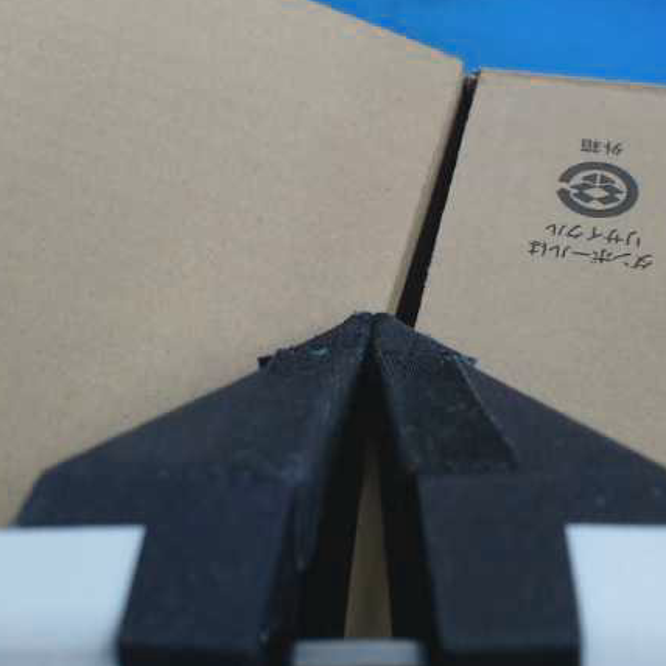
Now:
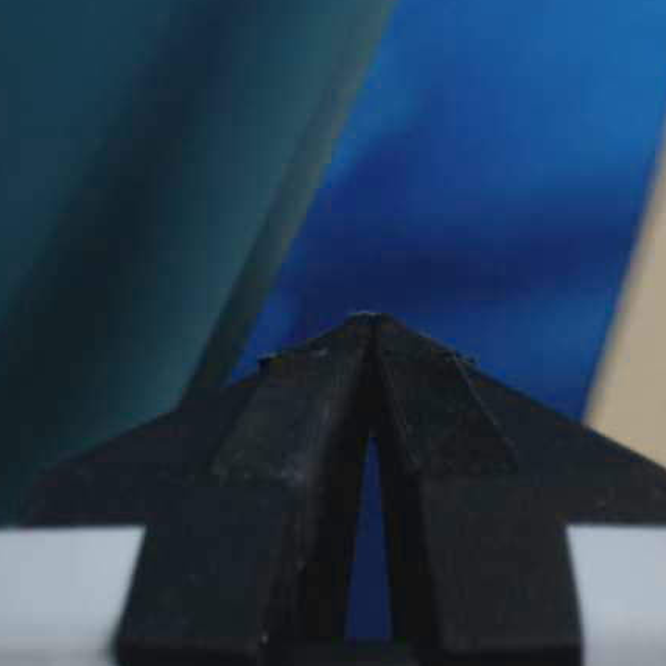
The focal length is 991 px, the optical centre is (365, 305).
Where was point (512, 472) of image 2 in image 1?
on the gripper
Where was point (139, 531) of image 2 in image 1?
on the gripper
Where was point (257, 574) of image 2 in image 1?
on the gripper
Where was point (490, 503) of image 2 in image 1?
on the gripper
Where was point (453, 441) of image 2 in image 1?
on the gripper
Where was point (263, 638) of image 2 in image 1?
on the gripper
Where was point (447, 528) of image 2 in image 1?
on the gripper
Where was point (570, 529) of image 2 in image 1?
on the gripper
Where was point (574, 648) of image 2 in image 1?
on the gripper
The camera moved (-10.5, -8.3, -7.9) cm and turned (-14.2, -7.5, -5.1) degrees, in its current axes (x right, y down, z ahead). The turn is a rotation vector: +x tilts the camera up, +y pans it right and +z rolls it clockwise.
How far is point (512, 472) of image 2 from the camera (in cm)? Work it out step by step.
Match in image 1: it moves with the camera, so can't triangulate
Estimated depth ≈ 8.2 cm
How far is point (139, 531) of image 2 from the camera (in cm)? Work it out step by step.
Match in image 1: it moves with the camera, so can't triangulate
Estimated depth ≈ 7.3 cm
